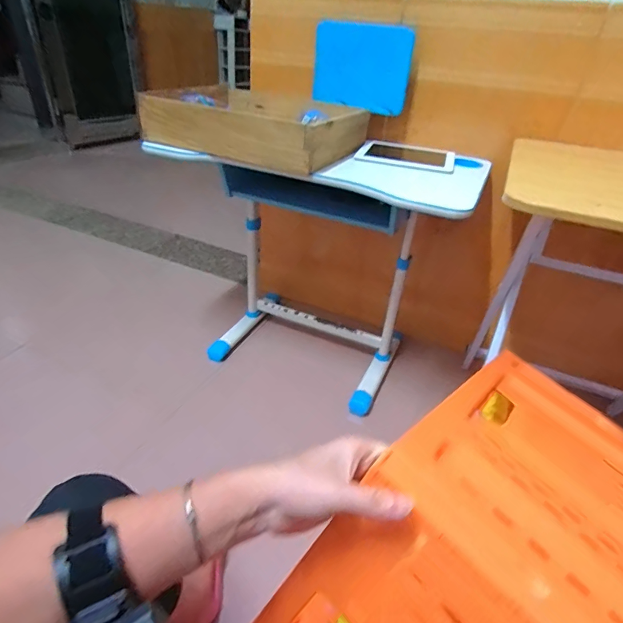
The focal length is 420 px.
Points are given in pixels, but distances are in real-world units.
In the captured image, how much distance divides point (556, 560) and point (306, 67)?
1.246 metres

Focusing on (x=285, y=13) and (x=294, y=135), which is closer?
(x=294, y=135)

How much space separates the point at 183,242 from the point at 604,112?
70.10 inches

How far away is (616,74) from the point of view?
97.4cm

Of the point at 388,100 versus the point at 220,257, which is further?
the point at 220,257

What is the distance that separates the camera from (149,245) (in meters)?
2.248

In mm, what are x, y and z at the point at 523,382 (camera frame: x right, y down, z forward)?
(333, 111, 659)

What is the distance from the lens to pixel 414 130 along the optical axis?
3.896 feet

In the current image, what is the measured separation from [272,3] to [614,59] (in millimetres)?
822

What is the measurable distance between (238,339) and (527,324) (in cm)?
99.7

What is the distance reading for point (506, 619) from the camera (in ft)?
0.894

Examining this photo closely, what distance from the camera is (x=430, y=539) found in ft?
0.974

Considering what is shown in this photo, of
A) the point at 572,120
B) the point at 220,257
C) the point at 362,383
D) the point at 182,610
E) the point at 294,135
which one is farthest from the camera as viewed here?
the point at 220,257

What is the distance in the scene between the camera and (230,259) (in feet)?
6.610

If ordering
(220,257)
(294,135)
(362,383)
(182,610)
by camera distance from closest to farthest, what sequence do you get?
(182,610) < (294,135) < (362,383) < (220,257)

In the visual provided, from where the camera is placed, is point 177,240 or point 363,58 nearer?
point 363,58

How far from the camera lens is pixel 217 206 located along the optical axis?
198.1 cm

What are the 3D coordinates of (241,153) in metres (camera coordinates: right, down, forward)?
(-0.156, -0.352, 0.933)

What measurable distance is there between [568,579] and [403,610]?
0.127 metres

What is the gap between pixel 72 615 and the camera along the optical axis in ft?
0.823

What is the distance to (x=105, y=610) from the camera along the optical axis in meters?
0.255

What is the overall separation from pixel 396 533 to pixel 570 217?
1.738 ft

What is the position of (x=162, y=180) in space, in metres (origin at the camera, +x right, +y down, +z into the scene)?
(-0.726, -0.637, 2.044)
